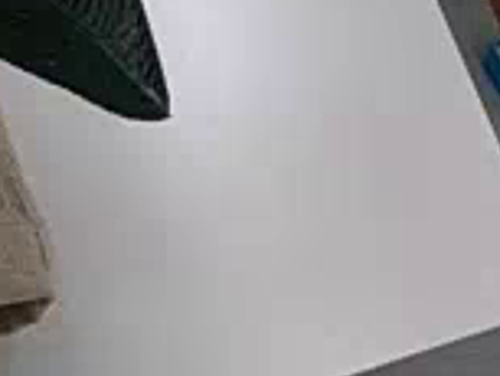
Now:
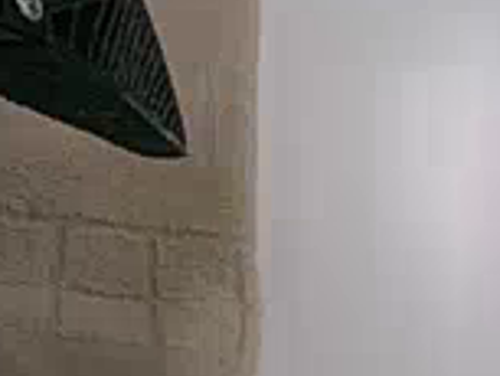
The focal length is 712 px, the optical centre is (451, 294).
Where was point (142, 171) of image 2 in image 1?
out of view
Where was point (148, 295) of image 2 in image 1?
out of view
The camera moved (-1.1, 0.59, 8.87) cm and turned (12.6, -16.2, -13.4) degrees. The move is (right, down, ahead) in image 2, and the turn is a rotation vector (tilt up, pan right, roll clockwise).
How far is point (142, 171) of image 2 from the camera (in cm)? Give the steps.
Same point in image 1: out of view, so can't triangulate
Depth ≈ 25.7 cm
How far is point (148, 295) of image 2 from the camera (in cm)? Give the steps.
Same point in image 1: out of view, so can't triangulate
Depth ≈ 23.5 cm
